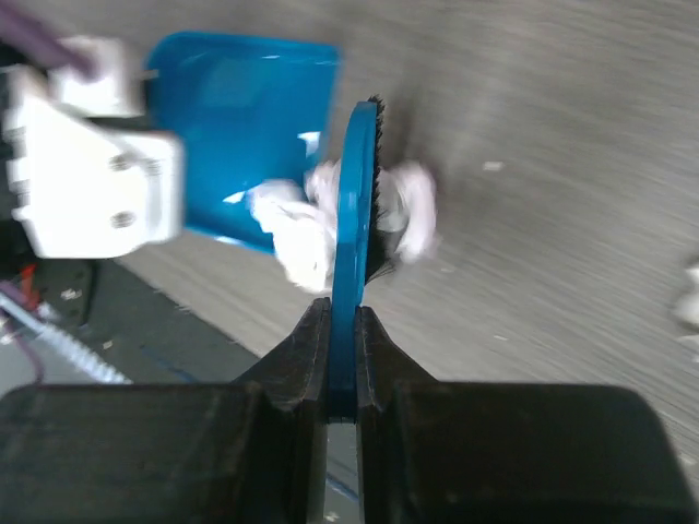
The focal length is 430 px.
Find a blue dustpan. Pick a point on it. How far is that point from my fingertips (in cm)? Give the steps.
Where the fingertips would meet: at (343, 313), depth ≈ 14.9 cm
Blue dustpan: at (246, 98), depth ≈ 26.4 cm
Ahead = object depth − fingertip depth = 26.4 − 14.9 = 11.5 cm
Right of the fingertips ≈ -6.2 cm
Down from the fingertips ≈ -11.9 cm
Total distance = √(ahead² + right² + down²) = √(11.5² + (-6.2)² + (-11.9)²) = 17.7 cm
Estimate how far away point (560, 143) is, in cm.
20.8
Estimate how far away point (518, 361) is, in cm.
24.3
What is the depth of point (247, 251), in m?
0.30
